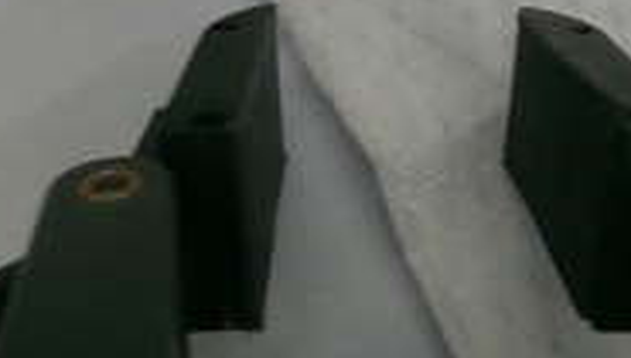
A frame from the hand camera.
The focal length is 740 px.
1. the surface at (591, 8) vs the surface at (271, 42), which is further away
the surface at (591, 8)
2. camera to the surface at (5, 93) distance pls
115 mm
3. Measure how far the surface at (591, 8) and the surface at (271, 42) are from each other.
57 mm
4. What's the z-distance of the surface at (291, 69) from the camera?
116 mm
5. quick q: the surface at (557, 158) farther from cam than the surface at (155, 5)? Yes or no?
no
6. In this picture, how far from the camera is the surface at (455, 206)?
109 mm
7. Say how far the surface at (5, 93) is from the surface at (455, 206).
70 mm
